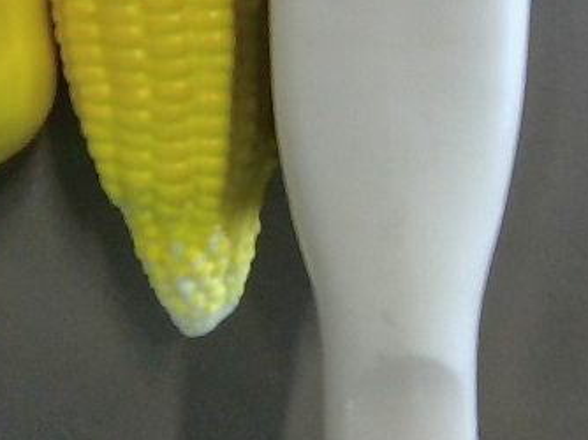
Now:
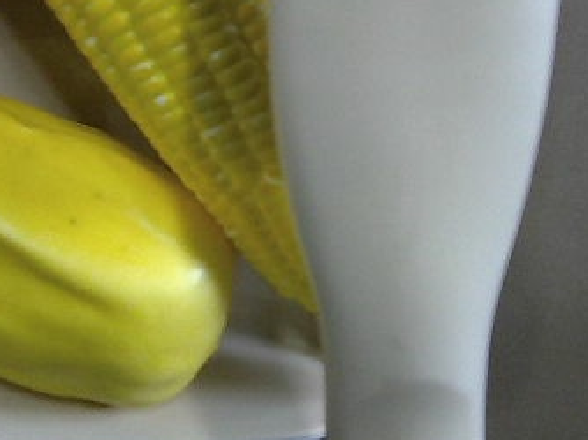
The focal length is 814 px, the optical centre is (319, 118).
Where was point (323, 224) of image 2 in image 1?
moved
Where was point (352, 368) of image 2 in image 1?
moved
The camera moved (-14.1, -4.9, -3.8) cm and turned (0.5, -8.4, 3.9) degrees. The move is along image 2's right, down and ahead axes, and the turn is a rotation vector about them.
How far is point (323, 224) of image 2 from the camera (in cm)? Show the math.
In image 1: it moved, so can't triangulate
Depth by eye ≈ 12.6 cm
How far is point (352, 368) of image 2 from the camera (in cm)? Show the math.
In image 1: it moved, so can't triangulate
Depth by eye ≈ 12.9 cm
